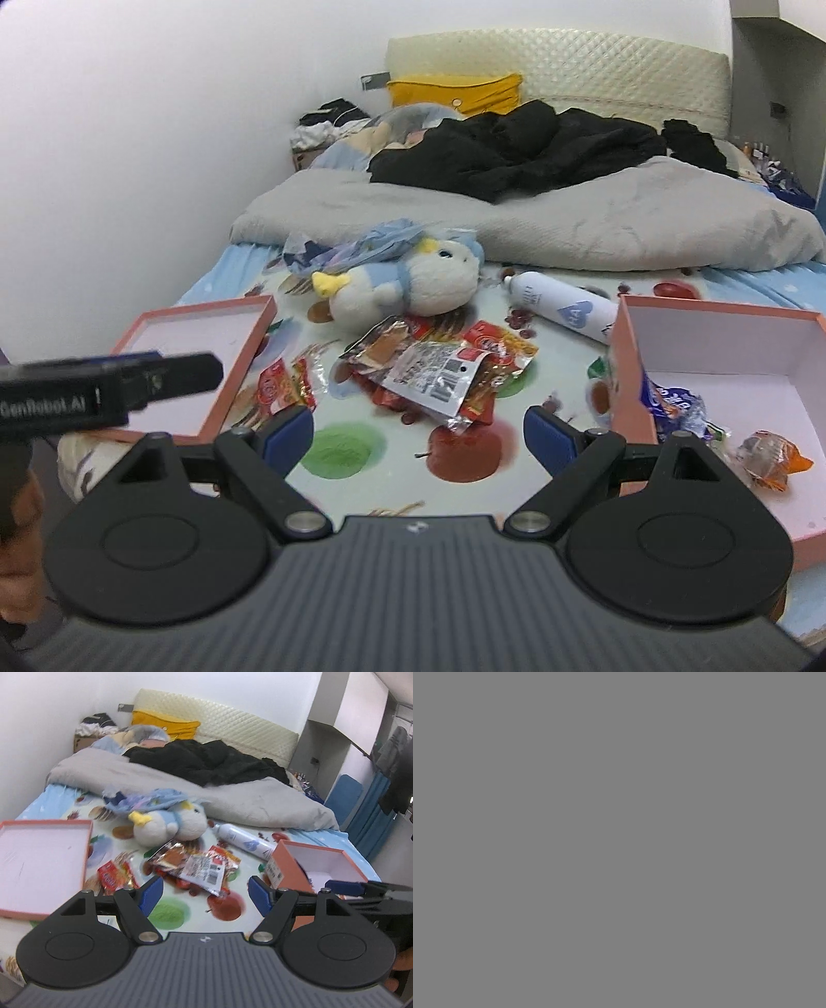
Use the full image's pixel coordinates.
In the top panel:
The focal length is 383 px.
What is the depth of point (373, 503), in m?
0.348
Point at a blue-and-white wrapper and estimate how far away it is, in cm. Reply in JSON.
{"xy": [670, 406], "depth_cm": 29.0}
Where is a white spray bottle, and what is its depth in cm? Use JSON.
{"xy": [562, 310], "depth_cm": 50.6}
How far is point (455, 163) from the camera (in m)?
0.790
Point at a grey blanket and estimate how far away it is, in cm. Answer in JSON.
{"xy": [567, 227], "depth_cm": 62.5}
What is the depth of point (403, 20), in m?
1.576
